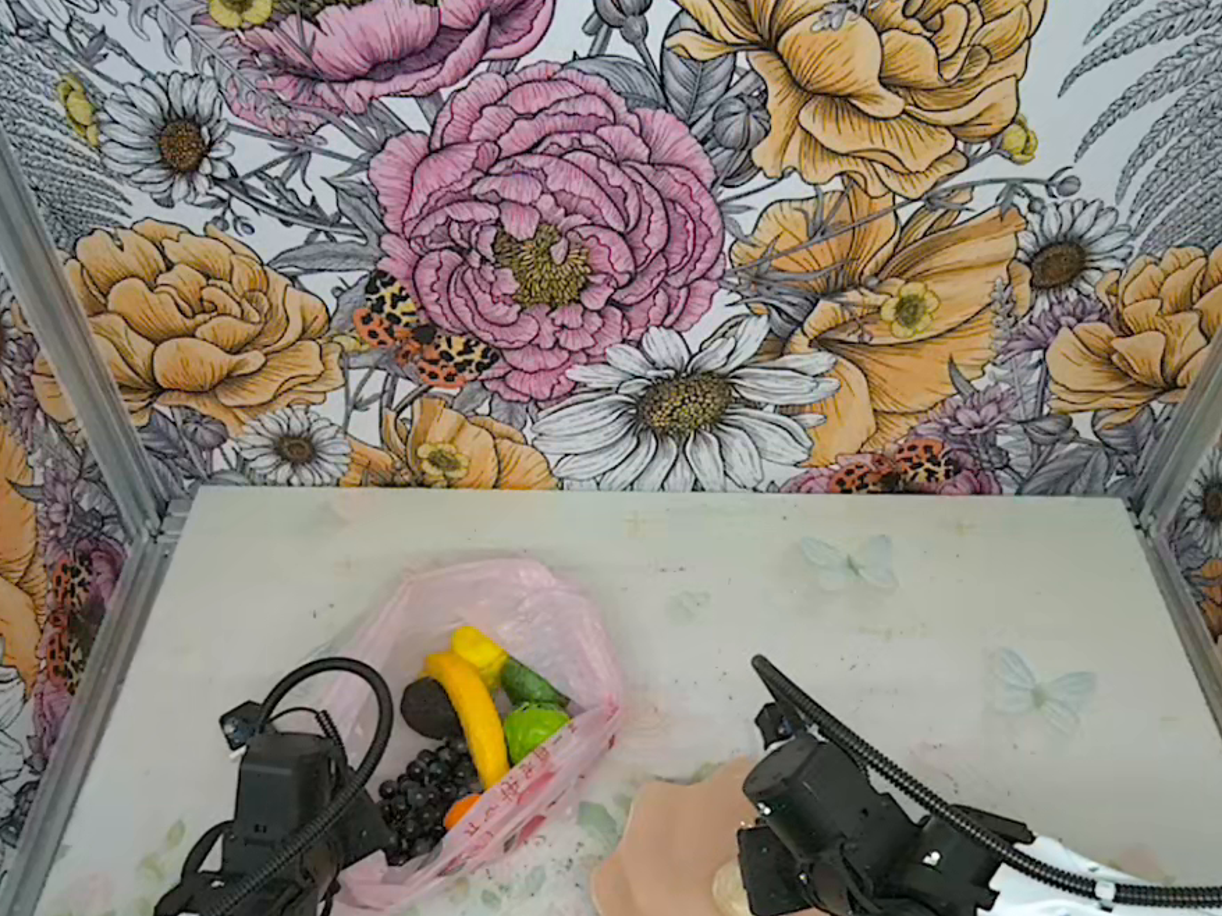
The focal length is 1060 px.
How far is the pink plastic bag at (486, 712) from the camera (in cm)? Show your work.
Real size: about 29.4 cm
Opposite edges: (472, 866), (500, 558)
Size in pixels = sqrt((500 - 472)^2 + (866 - 558)^2) = 309 px
Distance = focal length * real size / size in pixels = 1060 * 29.4 / 309 = 100.9 cm
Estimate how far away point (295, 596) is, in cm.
114.9
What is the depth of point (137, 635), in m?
1.138
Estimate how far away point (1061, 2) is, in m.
0.857
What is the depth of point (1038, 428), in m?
1.206
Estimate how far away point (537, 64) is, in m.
0.904
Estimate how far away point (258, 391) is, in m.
1.159
